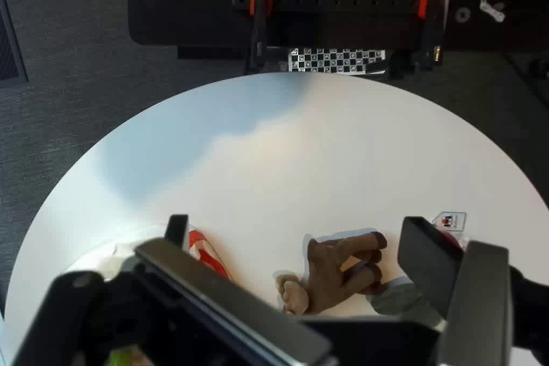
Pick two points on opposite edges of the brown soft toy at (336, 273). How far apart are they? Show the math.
Actual size ≈ 15.7 cm
Edge pixels: (276, 281), (379, 268)
Size in pixels = sqrt((379 - 276)^2 + (281 - 268)^2) = 104 px
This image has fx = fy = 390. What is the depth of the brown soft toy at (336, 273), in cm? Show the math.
Distance = focal length * actual size / size in pixels = 390 * 15.7 / 104 = 58.9 cm
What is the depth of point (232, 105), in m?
0.605
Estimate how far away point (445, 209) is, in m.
0.615
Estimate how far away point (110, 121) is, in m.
1.357
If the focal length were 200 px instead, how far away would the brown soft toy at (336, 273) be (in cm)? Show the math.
Distance = focal length * actual size / size in pixels = 200 * 15.7 / 104 = 30.2 cm
